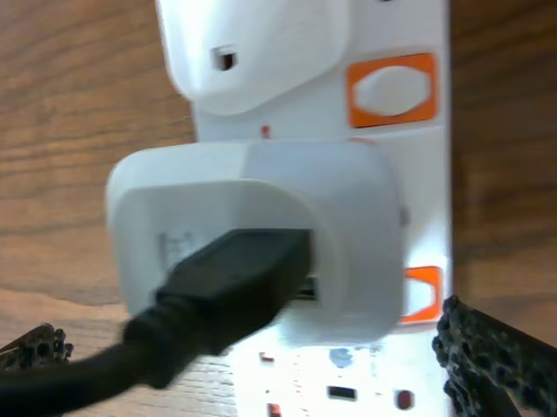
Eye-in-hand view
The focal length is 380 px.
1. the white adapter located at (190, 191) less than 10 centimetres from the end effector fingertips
Yes.
